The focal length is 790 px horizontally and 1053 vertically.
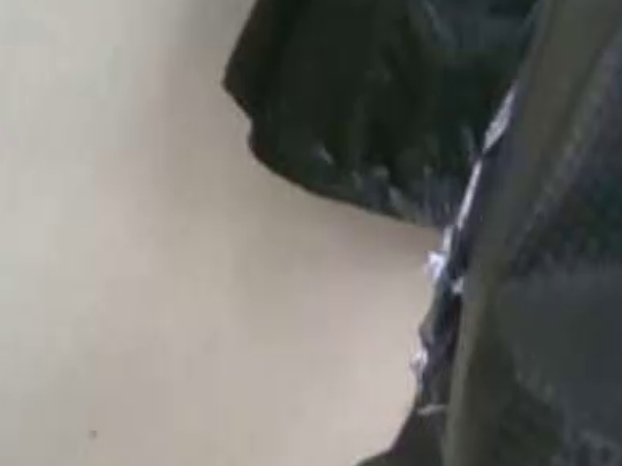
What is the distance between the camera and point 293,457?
483 mm

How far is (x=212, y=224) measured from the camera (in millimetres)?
412

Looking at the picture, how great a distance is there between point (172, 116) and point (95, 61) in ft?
0.124

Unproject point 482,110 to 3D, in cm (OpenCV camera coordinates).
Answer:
(8.2, -4.3, 37.3)

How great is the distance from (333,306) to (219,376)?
0.233ft

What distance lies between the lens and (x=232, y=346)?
442 millimetres

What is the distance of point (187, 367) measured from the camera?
442mm

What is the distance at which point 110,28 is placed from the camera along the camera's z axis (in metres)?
0.364

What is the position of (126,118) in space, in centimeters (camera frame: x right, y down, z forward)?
(-8.3, -3.8, 38.2)

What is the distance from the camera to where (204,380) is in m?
0.447

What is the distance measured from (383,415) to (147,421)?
5.59 inches

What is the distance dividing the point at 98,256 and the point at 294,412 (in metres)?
0.134

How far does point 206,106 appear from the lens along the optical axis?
0.386m

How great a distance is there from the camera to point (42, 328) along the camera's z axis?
1.362ft

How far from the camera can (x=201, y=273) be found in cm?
42.1

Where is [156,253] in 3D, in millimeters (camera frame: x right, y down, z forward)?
(-77, 9, 412)
